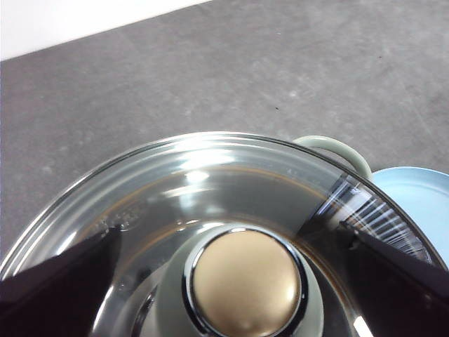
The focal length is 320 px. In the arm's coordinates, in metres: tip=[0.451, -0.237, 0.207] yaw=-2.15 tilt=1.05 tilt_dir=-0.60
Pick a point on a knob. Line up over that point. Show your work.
Knob: at (245, 281)
Where the gripper would land: (229, 233)
Error right in the image: about 0.006 m
Error up in the image: about -0.020 m
Image right, in the arm's axes = (cos(yaw), sin(yaw)) = (cos(-2.15), sin(-2.15)) = (-0.547, -0.837)
Image up, in the arm's axes = (-sin(yaw), cos(yaw)) = (0.837, -0.547)
Move = error right * image right + error up * image up = 0.006 * (-0.547, -0.837) + (-0.020) * (0.837, -0.547) = (-0.020, 0.006) m
New position = tip + move = (0.451, -0.237) + (-0.020, 0.006) = (0.431, -0.231) m
Distance to move = sqrt((-0.020)^2 + 0.006^2) = 0.021 m
Lined up before moving (within 0.02 m)? 0.021 >= 0.02, so no
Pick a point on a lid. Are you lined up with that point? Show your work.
Lid: at (211, 175)
Where the gripper would land: (229, 233)
Error right in the image: about -0.010 m
Error up in the image: about 0.071 m
Image right, in the arm's axes = (cos(yaw), sin(yaw)) = (cos(-2.15), sin(-2.15)) = (-0.547, -0.837)
Image up, in the arm's axes = (-sin(yaw), cos(yaw)) = (0.837, -0.547)
Move = error right * image right + error up * image up = -0.010 * (-0.547, -0.837) + 0.071 * (0.837, -0.547) = (0.065, -0.030) m
New position = tip + move = (0.451, -0.237) + (0.065, -0.030) = (0.516, -0.267) m
Distance to move = sqrt(0.065^2 + (-0.030)^2) = 0.072 m
Lined up (within 0.02 m)? 0.072 >= 0.02, so no
